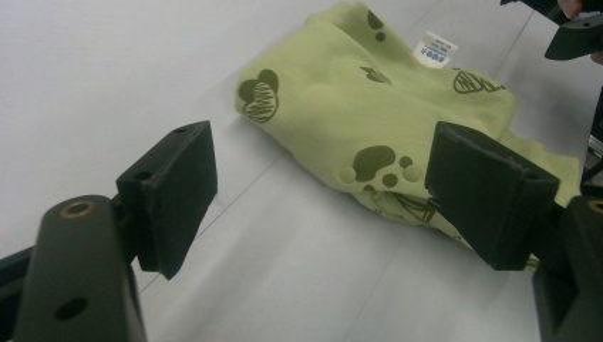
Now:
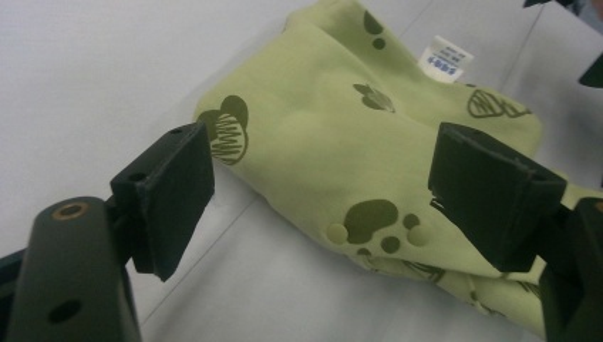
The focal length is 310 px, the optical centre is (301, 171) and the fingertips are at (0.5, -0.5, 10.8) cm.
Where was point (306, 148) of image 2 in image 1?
[323, 108]
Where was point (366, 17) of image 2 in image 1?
[369, 16]
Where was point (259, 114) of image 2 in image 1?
[287, 83]
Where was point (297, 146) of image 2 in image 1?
[316, 106]
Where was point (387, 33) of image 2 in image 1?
[386, 28]
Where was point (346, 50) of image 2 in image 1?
[354, 41]
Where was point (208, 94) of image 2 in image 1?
[248, 68]
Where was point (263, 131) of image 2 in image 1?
[290, 95]
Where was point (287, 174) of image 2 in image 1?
[309, 127]
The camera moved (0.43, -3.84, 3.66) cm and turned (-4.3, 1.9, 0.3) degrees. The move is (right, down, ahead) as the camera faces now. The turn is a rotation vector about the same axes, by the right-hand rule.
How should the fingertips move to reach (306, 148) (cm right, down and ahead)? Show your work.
In image 1: (323, 108)
Lens distortion: small
With the camera's turn undone = (323, 108) rotated by (4.3, -1.9, -0.3) degrees = (313, 83)
Parallax in y = 83 − 148 = -65 px
Pixels from centre = 83 − 171 = -88 px
Depth = (focal length × move down − pixels from centre × move ahead) / parallax = (310 × (-3.84) − (-88) × 3.66) / (-65) = (-1190.4 − (-322.08)) / (-65) = -868.32 / (-65) = 13.4 cm
Right of the camera = (x − centre x) × depth / focal length = (306 − 301) × 13.4 / 310 = 0.2 cm
Down from the camera = (y − centre y) × depth / focal length = (148 − 171) × 13.4 / 310 = -1.0 cm
Offset = (right, down, depth) − fingertips = (0.2, -1.0, 13.4) − (0.5, -0.5, 10.8) = (-0.3, -0.5, 2.6) cm
If I closed now, would that point be between the fingertips? no
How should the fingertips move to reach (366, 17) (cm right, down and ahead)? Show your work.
In image 1: (369, 16)
Lens distortion: small
With the camera's turn undone = (369, 16) rotated by (4.3, -1.9, -0.3) degrees = (360, -13)
Parallax in y = -13 − 17 = -30 px
Pixels from centre = -13 − 171 = -184 px
Depth = (focal length × move down − pixels from centre × move ahead) / parallax = (310 × (-3.84) − (-184) × 3.66) / (-30) = (-1190.4 − (-673.44)) / (-30) = -516.96 / (-30) = 17.2 cm
Right of the camera = (x − centre x) × depth / focal length = (366 − 301) × 17.2 / 310 = 3.6 cm
Down from the camera = (y − centre y) × depth / focal length = (17 − 171) × 17.2 / 310 = -8.5 cm
Offset = (right, down, depth) − fingertips = (3.6, -8.5, 17.2) − (0.5, -0.5, 10.8) = (3.1, -8.0, 6.4) cm
If I closed now, would that point be between the fingertips? no
